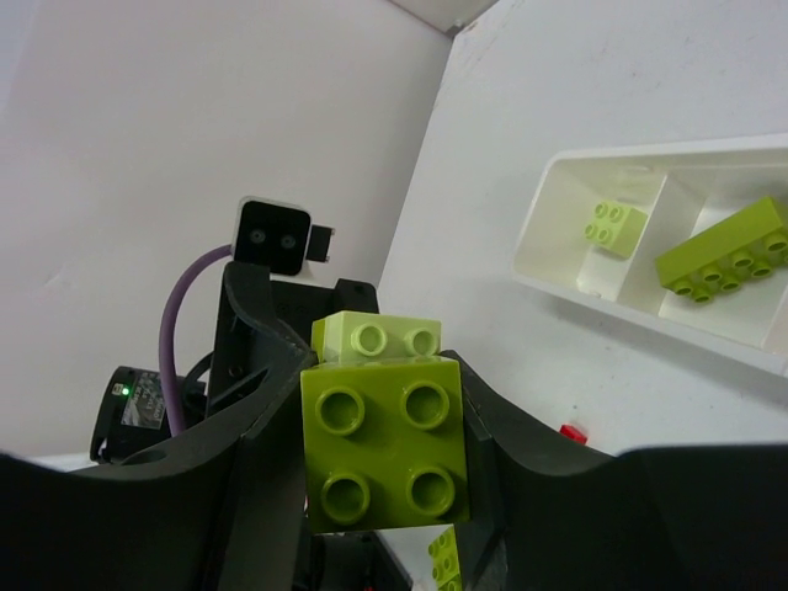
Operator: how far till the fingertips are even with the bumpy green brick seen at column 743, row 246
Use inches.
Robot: 3.5 in
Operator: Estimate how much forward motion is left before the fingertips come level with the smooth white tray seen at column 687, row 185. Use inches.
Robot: 6.0 in
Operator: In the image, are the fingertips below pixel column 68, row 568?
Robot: no
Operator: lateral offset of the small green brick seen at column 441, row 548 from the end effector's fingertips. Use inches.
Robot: 1.5 in right
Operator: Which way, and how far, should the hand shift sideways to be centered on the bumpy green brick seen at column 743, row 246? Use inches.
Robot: 6.9 in right
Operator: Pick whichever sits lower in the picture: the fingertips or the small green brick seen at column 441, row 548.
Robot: the small green brick seen at column 441, row 548
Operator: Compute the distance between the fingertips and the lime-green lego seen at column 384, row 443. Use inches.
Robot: 2.1 in
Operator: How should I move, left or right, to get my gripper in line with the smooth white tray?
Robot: right
